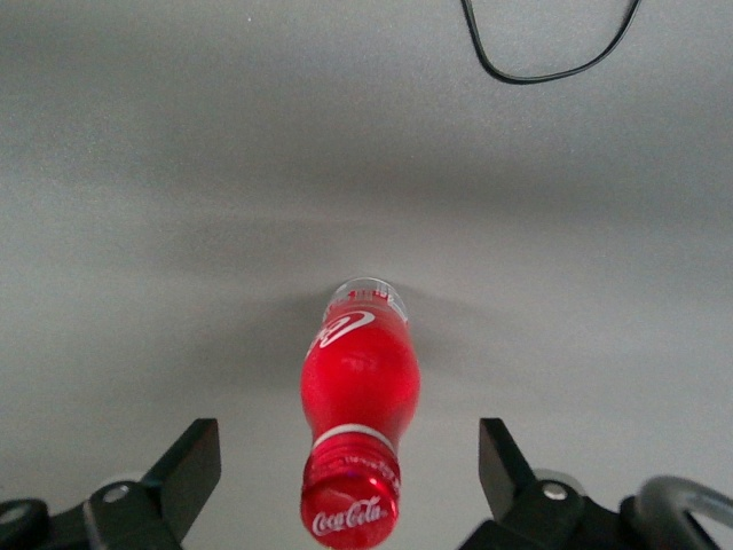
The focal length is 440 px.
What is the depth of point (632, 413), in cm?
31.0
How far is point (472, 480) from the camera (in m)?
0.32
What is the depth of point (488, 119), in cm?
27.2
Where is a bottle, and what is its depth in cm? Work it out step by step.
Location: (360, 383)
Opposite edges: (304, 413), (412, 414)
Apparent size = √((412 - 304)² + (414 - 413)²) = 108 px
Physical size ≈ 4.0 cm
Distance from the camera = focal length × physical size / apparent size = 440 × 4.0 / 108 = 16.3 cm
